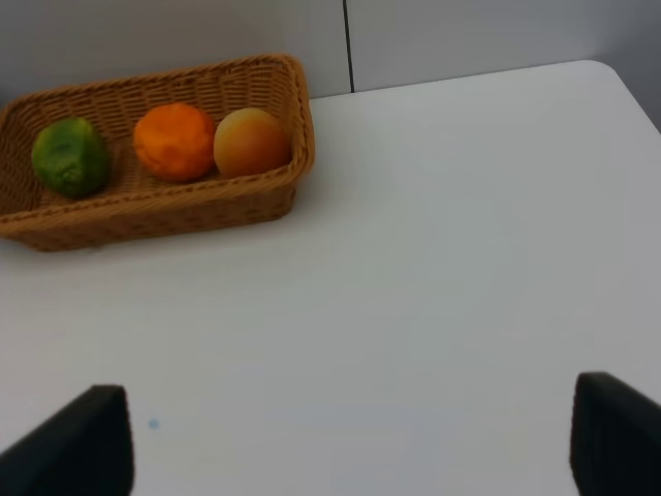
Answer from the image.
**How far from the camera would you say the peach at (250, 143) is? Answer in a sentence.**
The camera is 518 millimetres from the peach at (250, 143).

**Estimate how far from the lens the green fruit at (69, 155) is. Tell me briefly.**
About 545 millimetres.

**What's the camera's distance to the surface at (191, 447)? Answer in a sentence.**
It's about 415 millimetres away.

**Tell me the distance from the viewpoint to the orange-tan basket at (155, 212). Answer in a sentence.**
I'd say 499 millimetres.

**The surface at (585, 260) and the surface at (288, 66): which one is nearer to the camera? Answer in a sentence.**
That would be the surface at (585, 260).

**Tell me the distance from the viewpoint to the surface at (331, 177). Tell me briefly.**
Maybe 592 millimetres.

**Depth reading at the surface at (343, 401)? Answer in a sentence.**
Its depth is about 426 millimetres.

